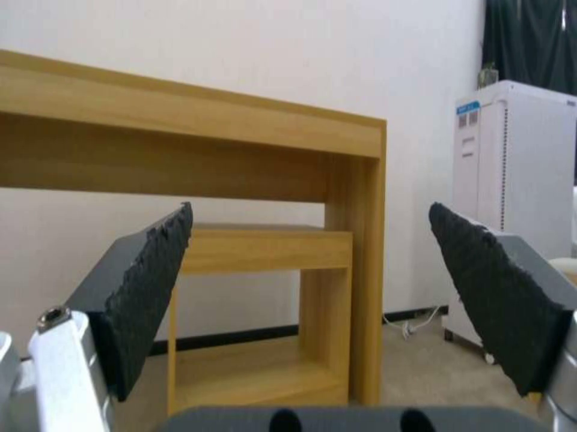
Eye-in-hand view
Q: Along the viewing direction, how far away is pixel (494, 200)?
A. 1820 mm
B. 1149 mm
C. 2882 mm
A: B
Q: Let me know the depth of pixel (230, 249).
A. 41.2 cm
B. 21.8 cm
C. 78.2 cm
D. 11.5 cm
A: C
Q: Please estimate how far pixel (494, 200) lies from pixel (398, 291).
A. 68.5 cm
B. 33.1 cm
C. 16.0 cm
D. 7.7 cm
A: A
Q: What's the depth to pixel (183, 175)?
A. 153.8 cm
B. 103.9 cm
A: B
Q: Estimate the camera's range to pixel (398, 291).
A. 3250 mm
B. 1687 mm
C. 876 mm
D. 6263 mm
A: B
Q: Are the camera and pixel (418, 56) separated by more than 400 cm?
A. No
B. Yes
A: A
